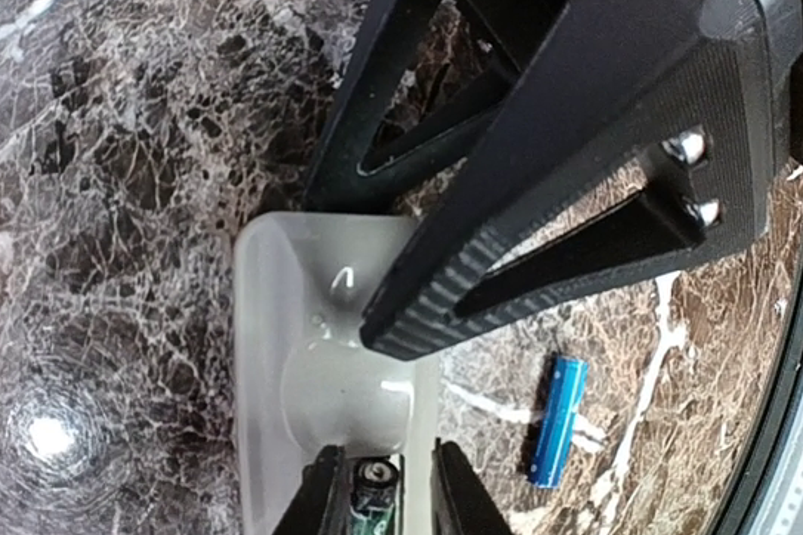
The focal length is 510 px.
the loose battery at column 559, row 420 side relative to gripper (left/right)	right
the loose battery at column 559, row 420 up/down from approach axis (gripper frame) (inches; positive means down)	1.3
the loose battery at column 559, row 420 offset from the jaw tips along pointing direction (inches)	1.4
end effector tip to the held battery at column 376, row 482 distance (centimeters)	0.8
